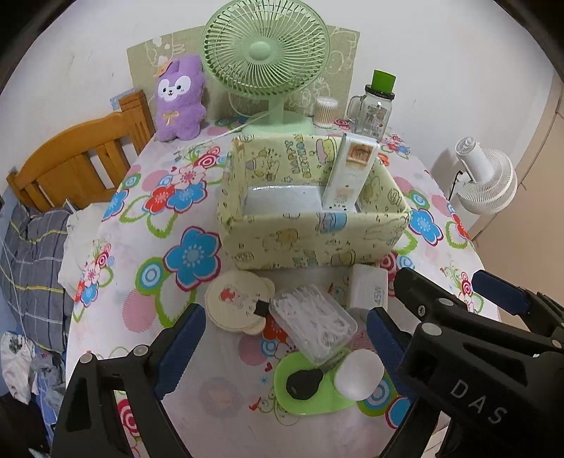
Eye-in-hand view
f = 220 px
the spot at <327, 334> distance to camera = 20.2cm
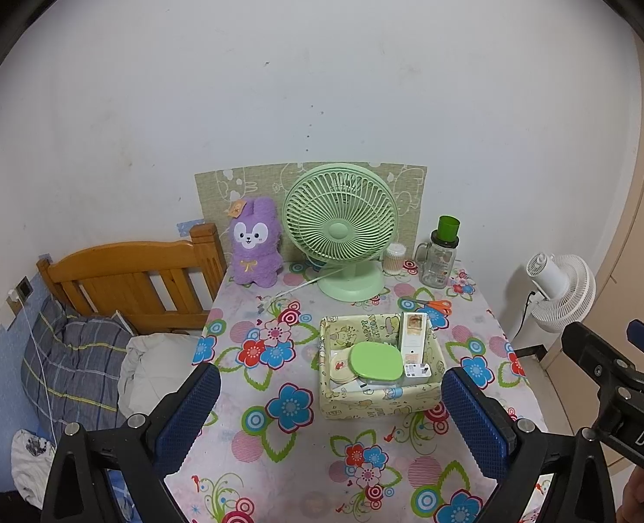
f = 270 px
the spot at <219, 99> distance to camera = 50.8cm
